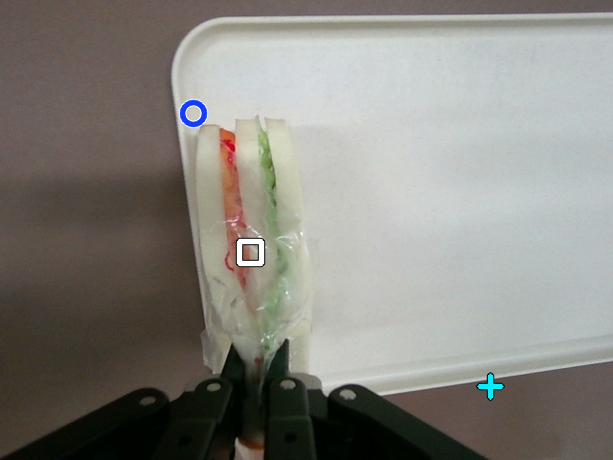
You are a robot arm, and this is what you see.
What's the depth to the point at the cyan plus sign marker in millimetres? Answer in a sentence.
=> Seen from the camera, the point at the cyan plus sign marker lies at a depth of 322 mm.
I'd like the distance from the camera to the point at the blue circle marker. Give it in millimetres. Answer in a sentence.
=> The depth of the point at the blue circle marker is 226 mm.
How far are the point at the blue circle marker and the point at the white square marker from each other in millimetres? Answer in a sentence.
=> The straight-line distance between the point at the blue circle marker and the point at the white square marker is 121 mm.
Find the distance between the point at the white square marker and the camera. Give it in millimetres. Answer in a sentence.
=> From the lens, the point at the white square marker is about 149 mm away.
